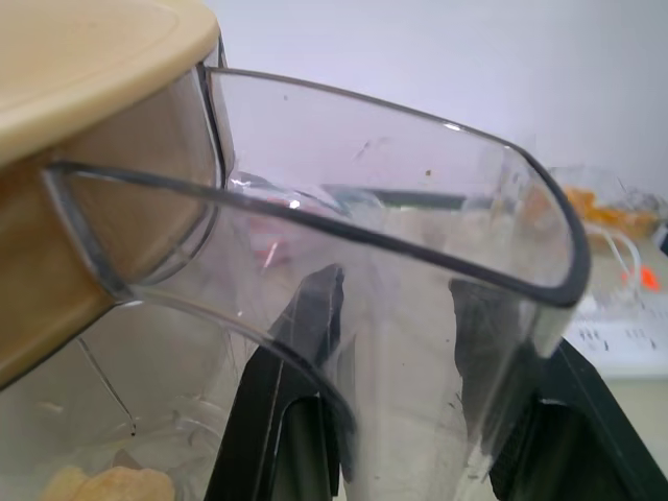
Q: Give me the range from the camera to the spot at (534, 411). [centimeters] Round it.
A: 6 cm
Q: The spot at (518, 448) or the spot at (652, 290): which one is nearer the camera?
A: the spot at (518, 448)
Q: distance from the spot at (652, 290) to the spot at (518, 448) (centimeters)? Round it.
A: 46 cm
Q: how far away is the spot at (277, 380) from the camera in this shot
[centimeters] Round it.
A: 6 cm
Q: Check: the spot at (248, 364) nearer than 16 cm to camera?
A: yes
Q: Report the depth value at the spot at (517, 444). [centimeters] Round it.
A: 7 cm
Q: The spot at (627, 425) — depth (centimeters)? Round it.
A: 6 cm
